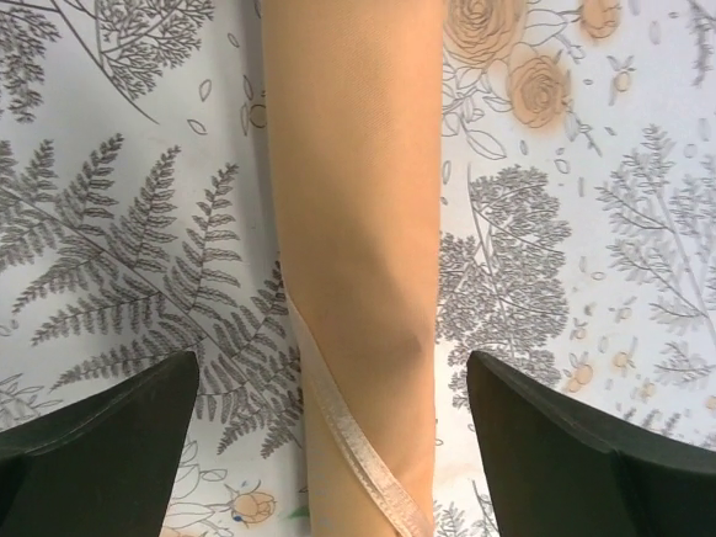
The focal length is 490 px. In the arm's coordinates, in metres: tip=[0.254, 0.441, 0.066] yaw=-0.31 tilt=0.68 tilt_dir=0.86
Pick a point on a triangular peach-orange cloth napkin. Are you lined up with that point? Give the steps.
Triangular peach-orange cloth napkin: pixel (352, 67)
Where the gripper would land if it went straight down: (316, 345)
Error right in the picture ≈ 0.007 m
Error up in the picture ≈ 0.085 m
Picture right, in the arm's axes = (cos(yaw), sin(yaw)) = (cos(-0.31), sin(-0.31)) = (0.952, -0.305)
Picture up, in the arm's axes = (-sin(yaw), cos(yaw)) = (0.305, 0.952)
Move = error right * picture right + error up * picture up = 0.007 * (0.952, -0.305) + 0.085 * (0.305, 0.952) = (0.033, 0.079) m
Goal = tip + move = (0.254, 0.441) + (0.033, 0.079) = (0.287, 0.520) m
Distance to move = sqrt(0.033^2 + 0.079^2) = 0.086 m
Lined up (within 0.02 m)? 0.086 >= 0.02, so no
